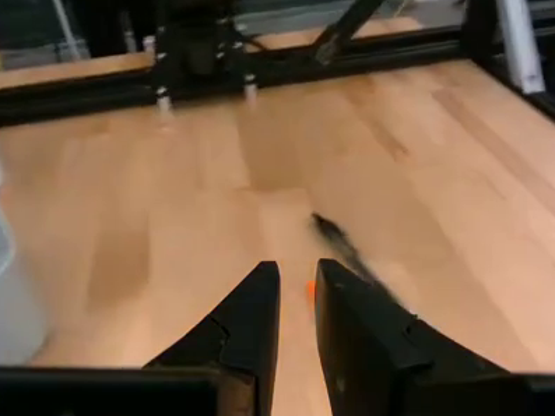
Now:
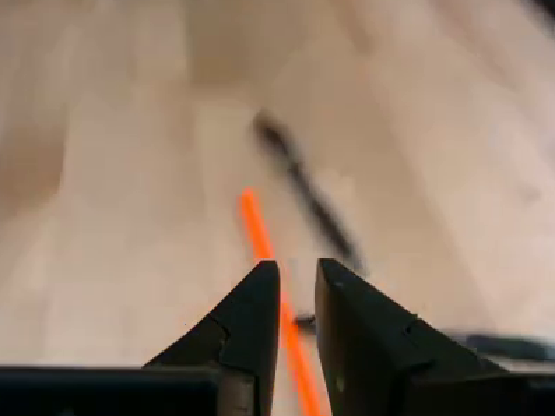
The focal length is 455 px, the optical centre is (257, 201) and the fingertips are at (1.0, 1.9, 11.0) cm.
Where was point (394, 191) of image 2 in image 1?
[443, 274]
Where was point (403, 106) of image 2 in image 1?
[438, 200]
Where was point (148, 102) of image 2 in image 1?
[216, 206]
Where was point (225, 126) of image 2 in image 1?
[285, 223]
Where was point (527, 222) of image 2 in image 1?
out of view
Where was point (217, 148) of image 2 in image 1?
[281, 242]
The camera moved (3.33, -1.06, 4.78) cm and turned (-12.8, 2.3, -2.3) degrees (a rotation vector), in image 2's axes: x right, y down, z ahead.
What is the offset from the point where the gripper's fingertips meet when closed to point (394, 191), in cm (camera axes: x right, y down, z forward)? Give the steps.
Match in image 1: (443, 274)
Lens distortion: small
Corrected for the turn = (443, 274) rotated by (12.8, -2.3, 2.3) degrees = (419, 178)
Parallax in x = 419 - 394 = 25 px
Pixels from centre = 419 - 257 = 162 px
Depth = (focal length · move right - pixels from centre · move ahead) / parallax = (455 · 3.33 - 162 · 4.78) / 25 = (1515.15 - 774.36) / 25 = 740.79 / 25 = 29.6 cm
Right of the camera = (x - centre x) · depth / focal length = (394 - 257) · 29.6 / 455 = 8.9 cm
Down from the camera = (y - centre y) · depth / focal length = (191 - 201) · 29.6 / 455 = -0.7 cm
From the fingertips = (right, down, depth) - fingertips = (8.9, -0.7, 29.6) - (1.0, 1.9, 11.0) = (7.9, -2.6, 18.6) cm
Between the fingers? no
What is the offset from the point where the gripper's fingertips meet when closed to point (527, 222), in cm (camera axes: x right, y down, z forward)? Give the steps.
Match in image 1: out of view, so can't triangulate
Depth by eye ≈ 27.7 cm
Right of the camera ≈ 16.7 cm
Down from the camera ≈ 1.3 cm
From the fingertips = (right, down, depth) - fingertips = (16.7, 1.3, 27.7) - (1.0, 1.9, 11.0) = (15.7, -0.6, 16.7) cm
Between the fingers? no
